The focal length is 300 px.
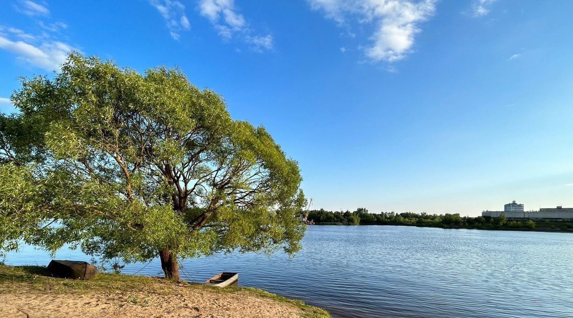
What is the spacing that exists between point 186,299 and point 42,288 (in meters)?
6.39

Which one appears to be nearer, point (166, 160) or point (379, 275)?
point (166, 160)

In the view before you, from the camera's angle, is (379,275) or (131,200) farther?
(379,275)

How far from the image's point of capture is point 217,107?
17.7 m

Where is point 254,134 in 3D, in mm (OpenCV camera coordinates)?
(-2243, -1750, 21423)

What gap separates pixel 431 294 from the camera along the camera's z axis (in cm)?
2580

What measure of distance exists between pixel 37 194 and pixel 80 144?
244cm

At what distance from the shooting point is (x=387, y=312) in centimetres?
2065

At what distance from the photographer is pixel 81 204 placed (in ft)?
42.7

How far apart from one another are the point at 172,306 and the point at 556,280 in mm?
40366

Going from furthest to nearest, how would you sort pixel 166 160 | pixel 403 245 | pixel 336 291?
pixel 403 245 → pixel 336 291 → pixel 166 160

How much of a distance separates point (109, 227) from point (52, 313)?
3.99 metres

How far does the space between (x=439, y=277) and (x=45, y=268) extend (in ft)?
116

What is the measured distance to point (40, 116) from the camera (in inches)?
506

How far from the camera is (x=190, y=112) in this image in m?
16.6

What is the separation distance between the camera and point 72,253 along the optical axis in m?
42.4

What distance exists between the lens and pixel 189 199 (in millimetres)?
20091

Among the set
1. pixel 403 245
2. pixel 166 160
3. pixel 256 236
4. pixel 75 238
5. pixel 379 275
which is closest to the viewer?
pixel 75 238

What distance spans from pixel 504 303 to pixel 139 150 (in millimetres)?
28602

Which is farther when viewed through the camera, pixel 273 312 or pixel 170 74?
pixel 170 74

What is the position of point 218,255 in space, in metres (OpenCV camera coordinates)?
(-10.42, 14.78, 46.47)

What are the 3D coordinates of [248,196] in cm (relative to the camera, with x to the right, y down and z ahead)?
(-244, 241, 1971)

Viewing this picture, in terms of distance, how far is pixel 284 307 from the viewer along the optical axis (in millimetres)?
16728
